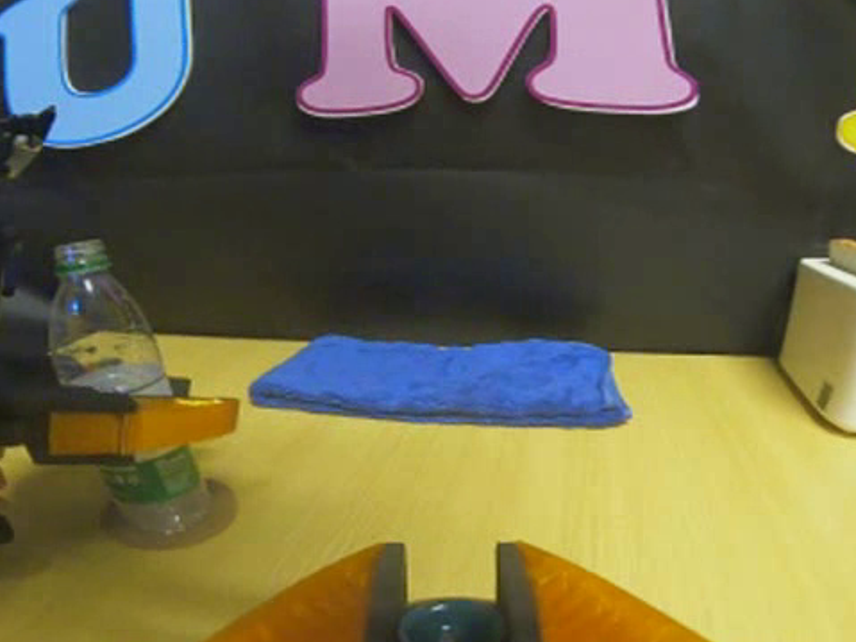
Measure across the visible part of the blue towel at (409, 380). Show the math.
Actual size ≈ 34.1 cm
Edge pixels: (261, 378), (615, 384)
Apparent size = √((615 - 261)² + (384 - 378)²) = 354 px
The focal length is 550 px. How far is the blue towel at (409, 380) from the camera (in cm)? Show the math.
Distance from the camera = focal length × actual size / apparent size = 550 × 34.1 / 354 = 53.0 cm
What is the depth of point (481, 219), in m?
0.516
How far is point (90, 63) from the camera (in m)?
0.418
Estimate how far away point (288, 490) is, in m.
0.374
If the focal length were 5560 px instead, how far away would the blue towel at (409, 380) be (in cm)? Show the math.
Distance from the camera = focal length × actual size / apparent size = 5560 × 34.1 / 354 = 535.6 cm
